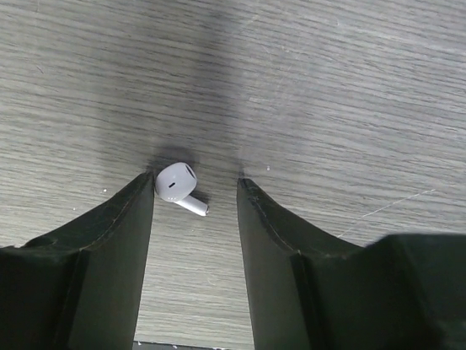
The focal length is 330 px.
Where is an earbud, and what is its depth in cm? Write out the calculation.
Location: (177, 179)
Endpoints: (163, 200), (194, 187)
Size in pixels = sqrt((194 - 163)**2 + (200 - 187)**2) = 34 px
Actual size ~ 1.5 cm
Depth = focal length * actual size / size in pixels = 330 * 1.5 / 34 = 14.6 cm
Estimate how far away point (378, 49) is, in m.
0.129
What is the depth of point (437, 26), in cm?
12.6
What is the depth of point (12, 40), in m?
0.120
